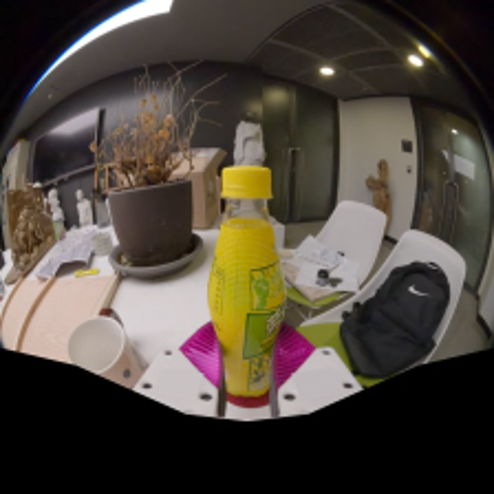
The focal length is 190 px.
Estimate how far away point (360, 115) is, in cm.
248.4
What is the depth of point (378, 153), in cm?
245.8
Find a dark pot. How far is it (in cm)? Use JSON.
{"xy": [153, 226], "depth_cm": 37.5}
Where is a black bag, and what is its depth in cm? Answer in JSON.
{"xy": [395, 327], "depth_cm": 42.5}
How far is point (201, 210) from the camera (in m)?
0.691
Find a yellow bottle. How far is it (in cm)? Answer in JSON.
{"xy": [245, 290], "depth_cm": 10.3}
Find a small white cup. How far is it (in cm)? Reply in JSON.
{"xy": [100, 345], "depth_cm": 16.0}
